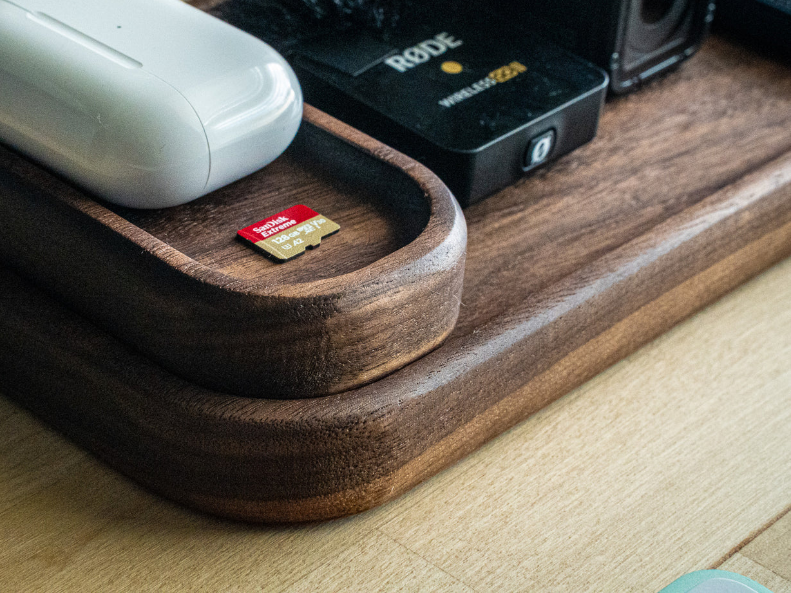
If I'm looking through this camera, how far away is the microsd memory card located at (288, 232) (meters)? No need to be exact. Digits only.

0.26

